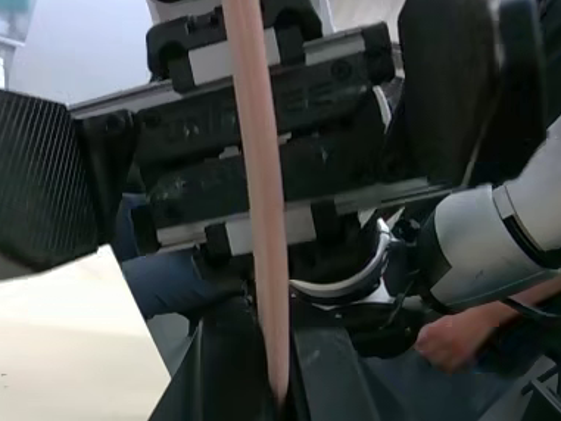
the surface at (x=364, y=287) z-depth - 28.2 cm
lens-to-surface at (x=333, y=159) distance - 12.7 cm
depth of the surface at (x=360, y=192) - 12.8 cm
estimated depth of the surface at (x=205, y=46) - 13.1 cm
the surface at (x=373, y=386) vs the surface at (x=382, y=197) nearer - the surface at (x=373, y=386)
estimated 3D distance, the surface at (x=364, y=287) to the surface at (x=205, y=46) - 17.8 cm
